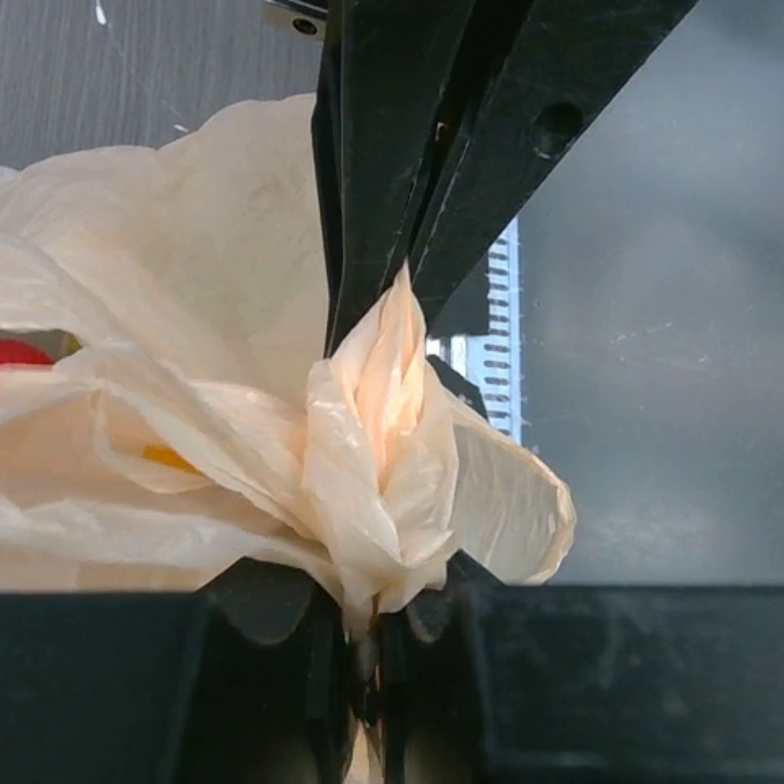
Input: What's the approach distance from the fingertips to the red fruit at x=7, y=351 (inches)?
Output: 0.3 in.
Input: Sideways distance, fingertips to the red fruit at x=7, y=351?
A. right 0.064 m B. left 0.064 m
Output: B.
